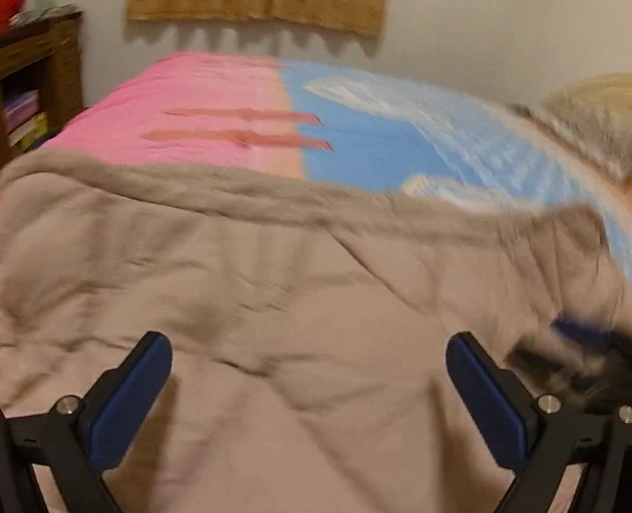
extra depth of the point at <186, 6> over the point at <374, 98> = 0.60 metres.
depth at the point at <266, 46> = 1.63 metres.
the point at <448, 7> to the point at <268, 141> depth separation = 1.05 metres.
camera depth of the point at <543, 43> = 1.31 metres.
